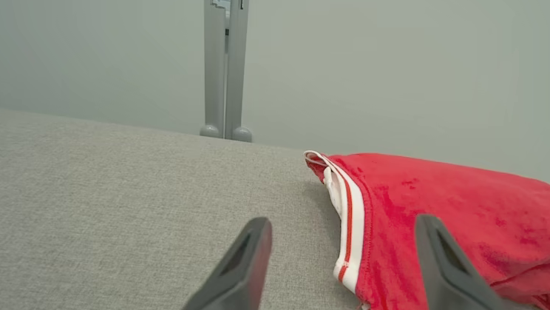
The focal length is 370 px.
* **measured depth of the point at <172, 219>:** 29 centimetres
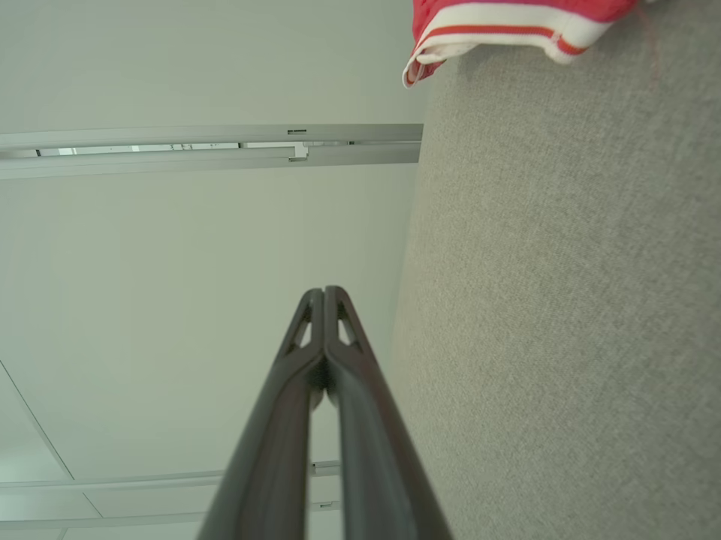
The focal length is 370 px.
* **measured depth of the point at <153, 489>:** 101 centimetres
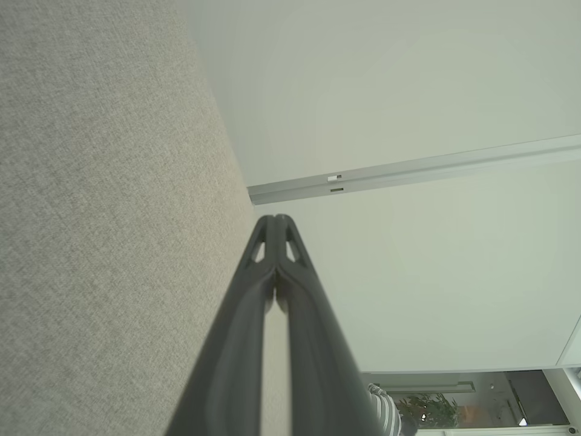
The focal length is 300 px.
* **measured depth of the point at <91, 37>:** 16 centimetres
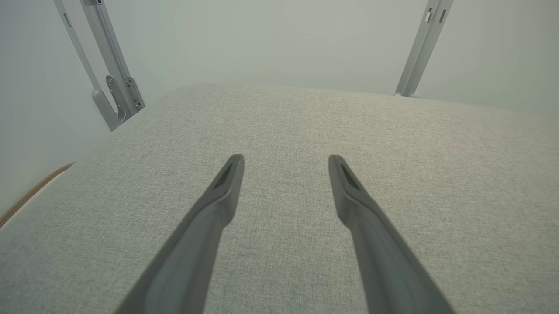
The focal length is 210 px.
* **measured depth of the point at <272, 227>:** 18 centimetres
